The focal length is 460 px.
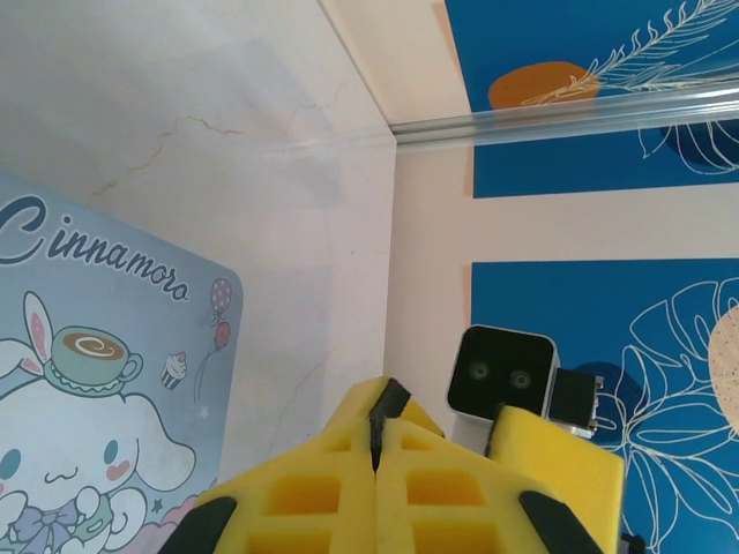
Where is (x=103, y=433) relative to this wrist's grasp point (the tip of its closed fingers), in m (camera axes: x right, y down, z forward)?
(-0.097, 0.021, 0.068)

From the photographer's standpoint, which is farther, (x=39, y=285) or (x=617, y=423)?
(x=617, y=423)

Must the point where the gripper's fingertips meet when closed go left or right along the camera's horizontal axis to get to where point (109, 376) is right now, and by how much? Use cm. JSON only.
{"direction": "left", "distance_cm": 9.6}

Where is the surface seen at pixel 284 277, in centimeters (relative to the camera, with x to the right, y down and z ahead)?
(-8.1, 0.1, 43.0)

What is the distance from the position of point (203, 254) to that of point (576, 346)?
21.82 inches

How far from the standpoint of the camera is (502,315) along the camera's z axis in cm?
70.8

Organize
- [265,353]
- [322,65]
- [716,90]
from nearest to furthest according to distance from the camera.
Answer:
[265,353] < [322,65] < [716,90]

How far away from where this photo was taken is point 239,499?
2.47 inches

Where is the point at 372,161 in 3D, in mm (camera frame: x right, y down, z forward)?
(3, -170, 670)

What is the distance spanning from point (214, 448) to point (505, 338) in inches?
5.78

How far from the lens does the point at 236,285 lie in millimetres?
235

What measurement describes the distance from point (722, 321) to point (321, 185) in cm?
56.8

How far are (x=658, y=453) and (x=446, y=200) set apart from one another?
48.3 cm

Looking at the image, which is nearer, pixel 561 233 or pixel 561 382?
pixel 561 382

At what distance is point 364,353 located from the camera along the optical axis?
627 mm

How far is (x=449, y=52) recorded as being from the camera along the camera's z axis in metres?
0.627

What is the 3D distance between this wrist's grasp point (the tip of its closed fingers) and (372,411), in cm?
1.5

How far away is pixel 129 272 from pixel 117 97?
0.461 ft

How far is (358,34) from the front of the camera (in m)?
0.599

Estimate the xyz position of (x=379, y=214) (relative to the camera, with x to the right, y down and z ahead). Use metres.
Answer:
(0.014, -0.095, 0.695)

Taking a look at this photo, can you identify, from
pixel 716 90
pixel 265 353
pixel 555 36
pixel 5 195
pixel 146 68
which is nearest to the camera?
pixel 5 195

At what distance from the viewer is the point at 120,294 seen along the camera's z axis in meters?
0.168

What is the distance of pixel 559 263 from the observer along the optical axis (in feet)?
2.295

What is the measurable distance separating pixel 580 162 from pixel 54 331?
75.7 centimetres

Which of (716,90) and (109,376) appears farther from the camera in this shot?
(716,90)

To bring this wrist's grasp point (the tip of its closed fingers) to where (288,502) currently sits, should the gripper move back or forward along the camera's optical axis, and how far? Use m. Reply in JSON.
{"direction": "back", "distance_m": 0.023}

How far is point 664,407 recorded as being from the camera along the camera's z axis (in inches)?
23.98
